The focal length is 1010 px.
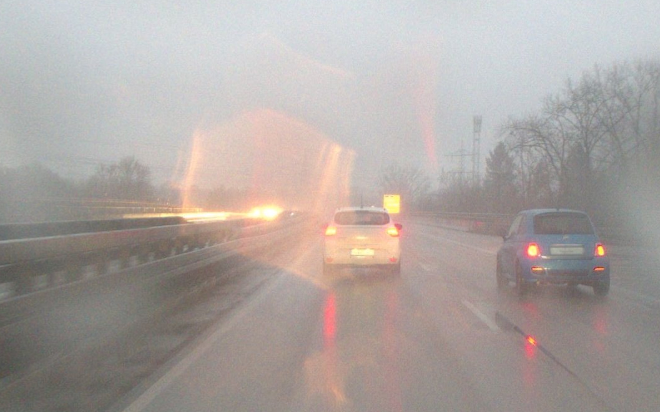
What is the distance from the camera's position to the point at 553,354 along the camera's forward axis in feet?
53.8

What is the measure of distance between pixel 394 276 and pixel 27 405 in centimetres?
1353

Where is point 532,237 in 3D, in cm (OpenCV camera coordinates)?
(338, 50, 1660)

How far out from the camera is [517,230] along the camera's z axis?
54.4ft

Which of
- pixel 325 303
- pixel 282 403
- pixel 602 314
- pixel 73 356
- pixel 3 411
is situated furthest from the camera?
pixel 325 303

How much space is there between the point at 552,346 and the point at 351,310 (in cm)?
556

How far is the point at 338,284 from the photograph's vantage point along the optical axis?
20.9 meters

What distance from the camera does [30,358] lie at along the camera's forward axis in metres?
9.44

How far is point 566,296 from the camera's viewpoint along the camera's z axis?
53.8 feet

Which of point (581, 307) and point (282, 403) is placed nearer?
point (282, 403)

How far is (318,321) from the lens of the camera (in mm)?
20765

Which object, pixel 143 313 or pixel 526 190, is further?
pixel 526 190

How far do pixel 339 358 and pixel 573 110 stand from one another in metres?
7.28

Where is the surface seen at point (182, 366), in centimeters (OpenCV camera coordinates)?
(-143, 148, 992)

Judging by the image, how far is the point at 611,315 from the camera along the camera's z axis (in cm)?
1635

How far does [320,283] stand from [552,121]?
21.6 ft

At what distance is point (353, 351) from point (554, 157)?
6488mm

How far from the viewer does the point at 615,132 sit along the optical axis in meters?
16.4

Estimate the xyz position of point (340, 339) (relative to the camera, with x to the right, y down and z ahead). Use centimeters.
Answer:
(23, 265, 2090)

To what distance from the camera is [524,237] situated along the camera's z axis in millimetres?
16660

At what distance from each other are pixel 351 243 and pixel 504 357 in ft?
17.5

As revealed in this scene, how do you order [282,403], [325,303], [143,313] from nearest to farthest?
[282,403] → [143,313] → [325,303]
